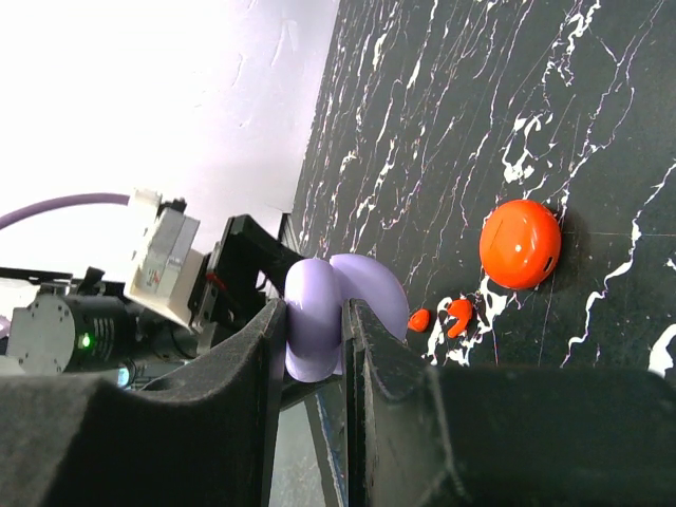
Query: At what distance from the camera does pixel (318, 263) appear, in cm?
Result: about 14.9 cm
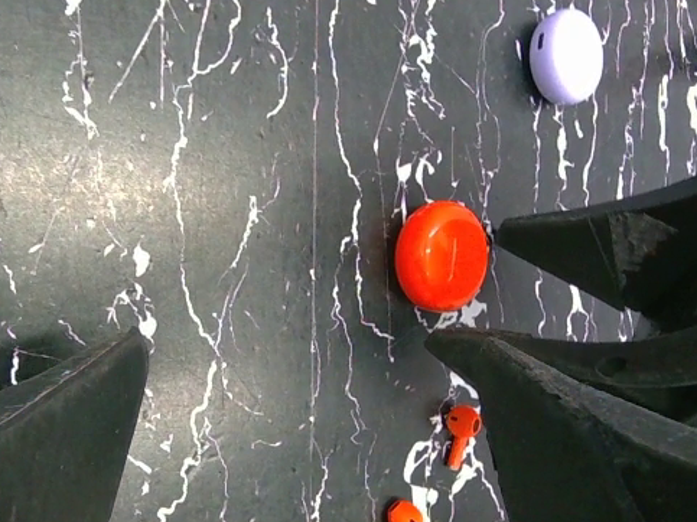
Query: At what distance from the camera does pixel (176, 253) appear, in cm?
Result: about 19.0 cm
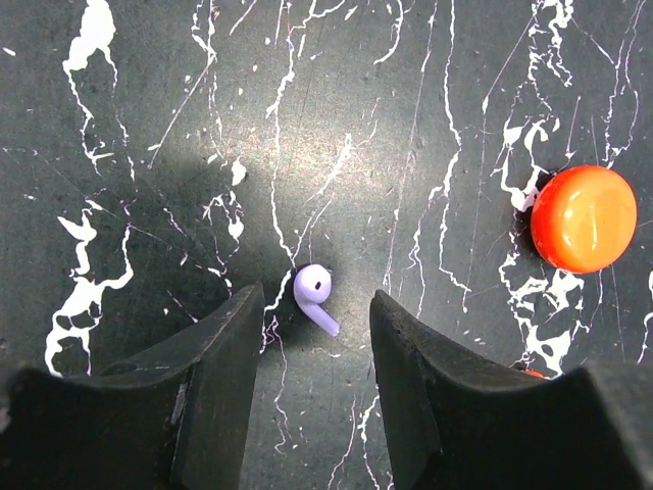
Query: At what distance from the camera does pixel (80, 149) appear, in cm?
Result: about 14.4 cm
